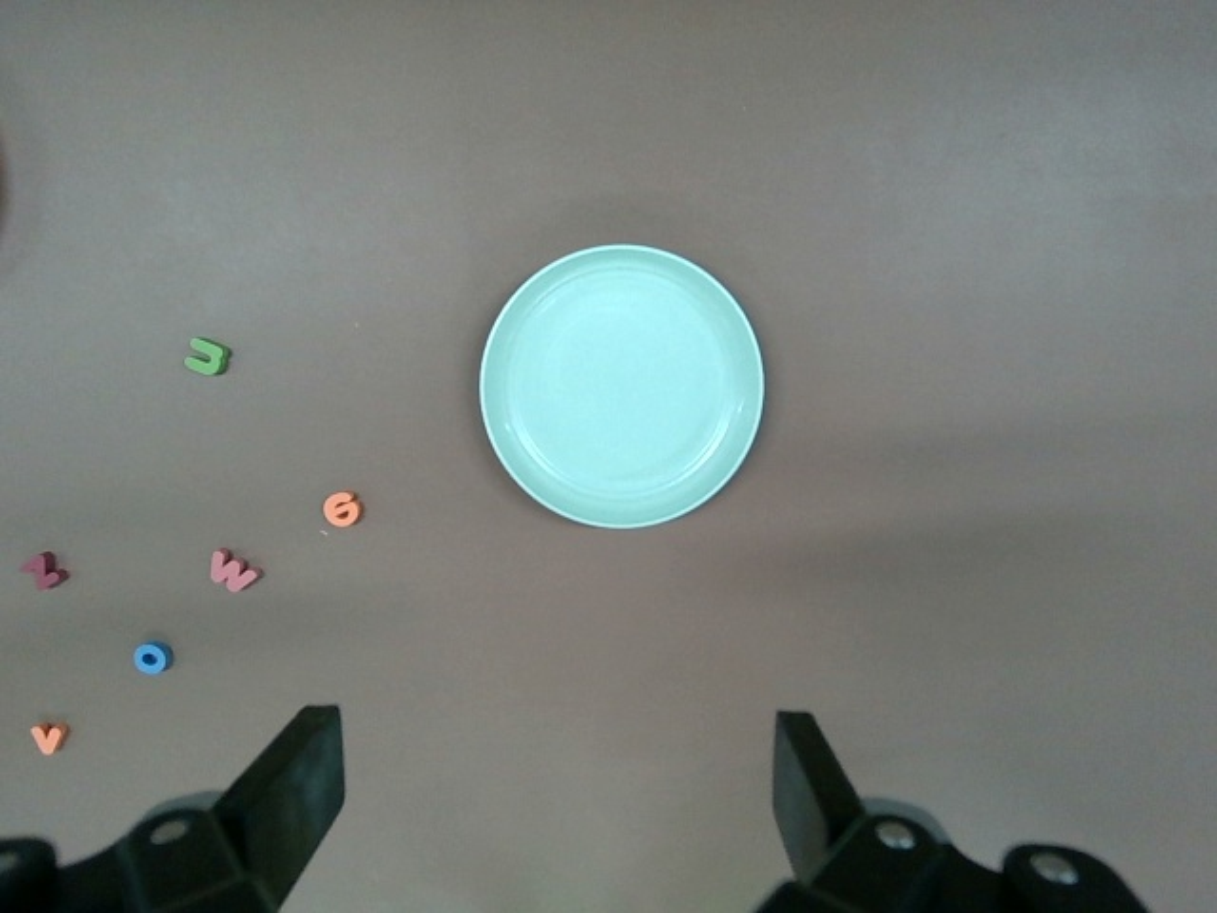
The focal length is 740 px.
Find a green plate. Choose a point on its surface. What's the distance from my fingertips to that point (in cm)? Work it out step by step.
Where the fingertips would meet: pixel (564, 727), depth ≈ 16.4 cm
Green plate: pixel (620, 387), depth ≈ 53.5 cm
Ahead = object depth − fingertip depth = 53.5 − 16.4 = 37.1 cm
Right of the fingertips ≈ 1.6 cm
Down from the fingertips ≈ -11.2 cm
Total distance = √(ahead² + right² + down²) = √(37.1² + 1.6² + (-11.2)²) = 38.8 cm
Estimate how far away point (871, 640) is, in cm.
57.9
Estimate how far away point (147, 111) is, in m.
0.500
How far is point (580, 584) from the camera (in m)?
0.569
